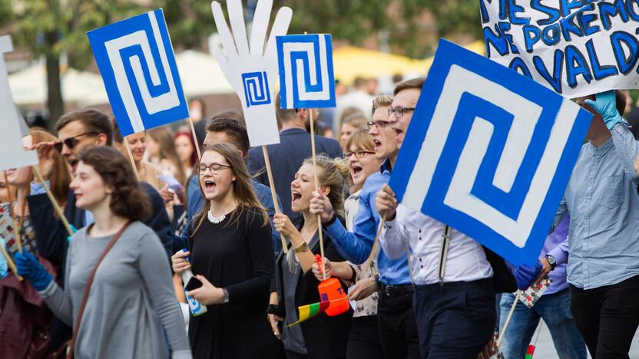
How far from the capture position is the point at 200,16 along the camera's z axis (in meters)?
56.8

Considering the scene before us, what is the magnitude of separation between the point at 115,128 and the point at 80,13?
38568 mm

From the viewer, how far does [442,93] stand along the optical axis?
444 inches

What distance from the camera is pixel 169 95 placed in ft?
48.7

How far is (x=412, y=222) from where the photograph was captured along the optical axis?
38.8 ft

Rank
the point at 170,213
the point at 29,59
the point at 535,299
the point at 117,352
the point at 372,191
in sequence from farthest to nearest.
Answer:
the point at 29,59 → the point at 170,213 → the point at 535,299 → the point at 372,191 → the point at 117,352

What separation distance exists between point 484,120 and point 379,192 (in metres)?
0.68

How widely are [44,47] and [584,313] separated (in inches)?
1746

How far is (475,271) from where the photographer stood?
11359mm

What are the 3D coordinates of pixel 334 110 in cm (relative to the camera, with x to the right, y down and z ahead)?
(24, -110, 3747)

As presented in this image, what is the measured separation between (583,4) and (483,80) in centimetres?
294

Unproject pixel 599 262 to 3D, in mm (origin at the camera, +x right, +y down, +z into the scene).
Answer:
(1590, 473, 13297)

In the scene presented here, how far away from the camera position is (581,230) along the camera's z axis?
44.4 feet

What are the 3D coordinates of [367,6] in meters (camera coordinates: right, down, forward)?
(1.18, -4.25, 57.50)

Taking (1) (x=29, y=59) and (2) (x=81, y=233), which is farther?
(1) (x=29, y=59)

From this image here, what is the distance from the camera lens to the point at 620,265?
519 inches

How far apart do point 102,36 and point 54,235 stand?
267 centimetres

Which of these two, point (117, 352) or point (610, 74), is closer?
point (117, 352)

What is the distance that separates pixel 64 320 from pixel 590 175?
3.90 metres

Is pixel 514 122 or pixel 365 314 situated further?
pixel 365 314

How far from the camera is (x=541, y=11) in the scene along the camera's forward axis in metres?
14.4

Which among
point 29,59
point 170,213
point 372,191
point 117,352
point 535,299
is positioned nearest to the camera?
point 117,352

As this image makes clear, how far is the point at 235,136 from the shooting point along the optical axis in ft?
51.7
